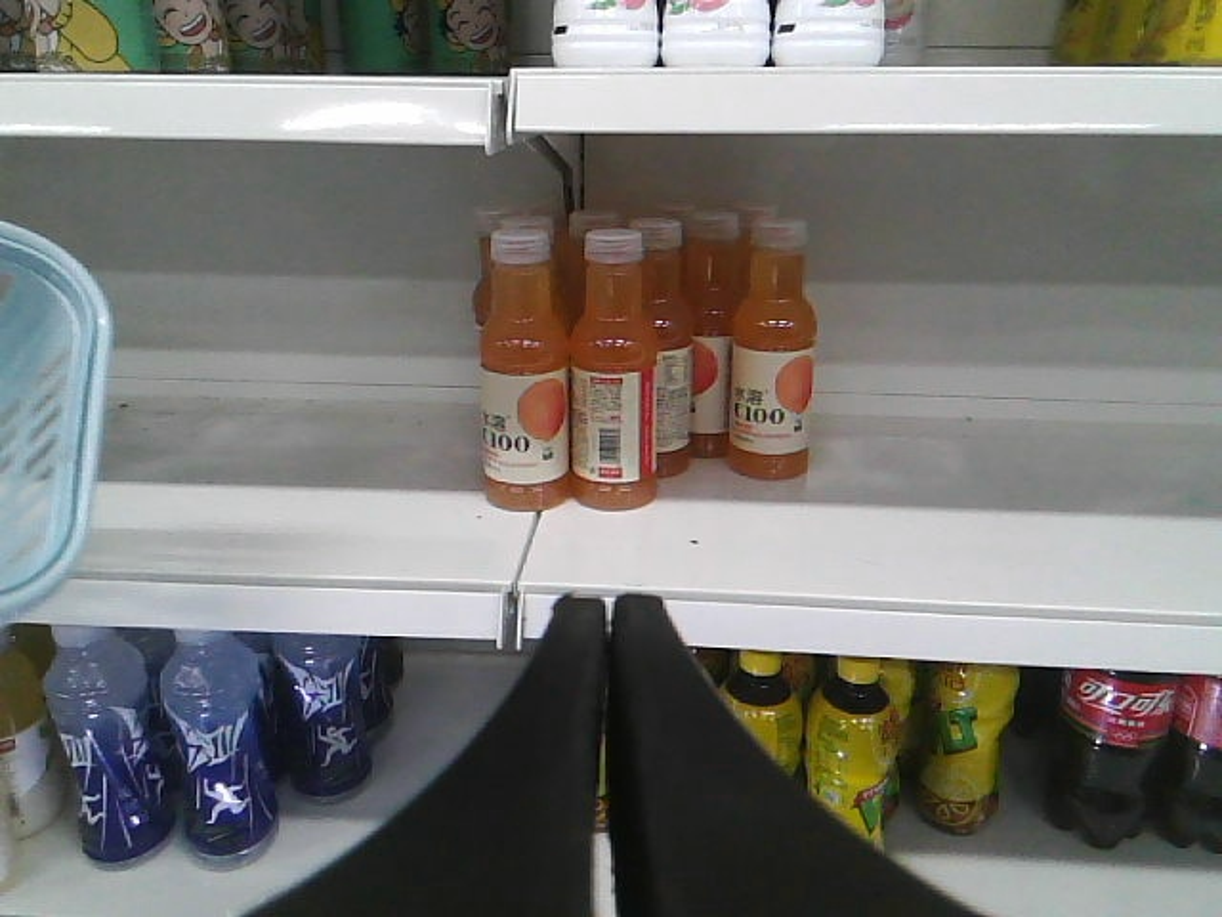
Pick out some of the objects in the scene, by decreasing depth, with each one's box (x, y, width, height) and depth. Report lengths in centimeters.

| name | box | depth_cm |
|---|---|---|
| orange juice bottle | [472, 206, 42, 123] | 77.9 |
| cola bottle | [1155, 674, 67, 180] | 75.0 |
| yellow bottle | [918, 663, 102, 172] | 74.1 |
| orange juice bottle | [684, 212, 55, 246] | 73.7 |
| cola bottle | [1044, 669, 134, 179] | 73.2 |
| orange juice bottle | [559, 210, 63, 119] | 70.6 |
| orange juice bottle | [727, 220, 90, 260] | 70.3 |
| orange juice bottle | [630, 218, 63, 260] | 69.0 |
| yellow bottle | [806, 657, 91, 193] | 67.3 |
| orange juice bottle | [571, 229, 86, 281] | 64.8 |
| orange juice bottle | [481, 229, 88, 281] | 64.6 |
| white bottle | [663, 0, 106, 67] | 54.0 |
| white bottle | [771, 0, 113, 67] | 53.5 |
| light blue plastic basket | [0, 222, 111, 401] | 40.5 |

